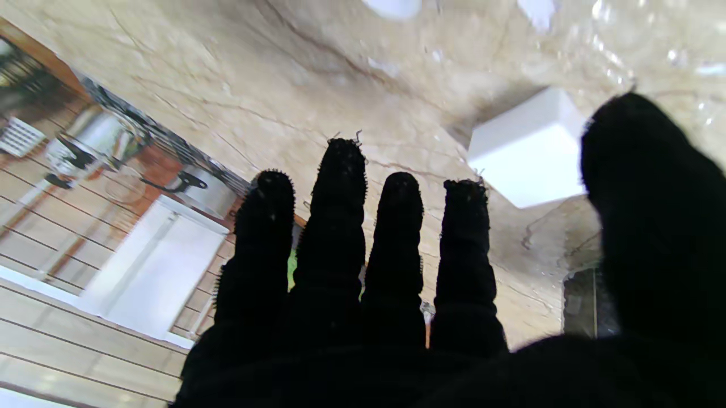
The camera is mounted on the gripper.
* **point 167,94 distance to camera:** 29.2 centimetres
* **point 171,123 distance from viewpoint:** 33.9 centimetres
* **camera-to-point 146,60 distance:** 26.0 centimetres
